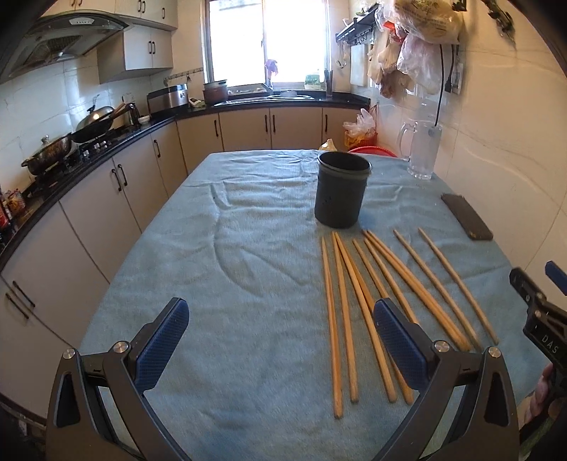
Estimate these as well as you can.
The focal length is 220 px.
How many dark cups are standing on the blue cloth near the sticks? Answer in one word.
One

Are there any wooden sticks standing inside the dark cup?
No, none are visible.

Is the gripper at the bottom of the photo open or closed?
The gripper is open.

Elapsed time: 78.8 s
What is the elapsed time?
78.8 s

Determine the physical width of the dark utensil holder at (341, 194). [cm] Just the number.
7.1

